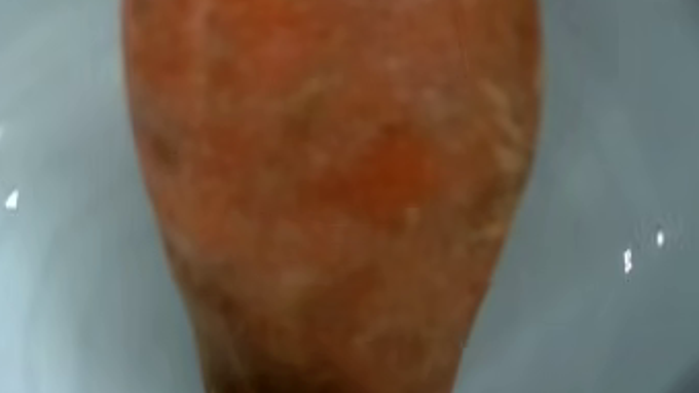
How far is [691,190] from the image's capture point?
0.103 metres

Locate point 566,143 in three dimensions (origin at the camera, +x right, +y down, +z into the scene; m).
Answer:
(0.031, -0.008, 0.096)

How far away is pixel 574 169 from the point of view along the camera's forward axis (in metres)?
0.098

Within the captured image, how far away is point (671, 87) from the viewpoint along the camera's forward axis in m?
0.097

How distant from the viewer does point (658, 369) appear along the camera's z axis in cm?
11.4

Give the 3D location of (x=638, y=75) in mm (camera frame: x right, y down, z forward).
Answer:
(41, -17, 95)

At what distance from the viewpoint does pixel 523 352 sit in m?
0.108

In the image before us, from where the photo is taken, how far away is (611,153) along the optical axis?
99 millimetres

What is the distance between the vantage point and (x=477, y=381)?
108 mm

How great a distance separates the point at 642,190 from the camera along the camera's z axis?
4.00 inches

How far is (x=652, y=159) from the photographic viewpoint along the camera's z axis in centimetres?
10.0
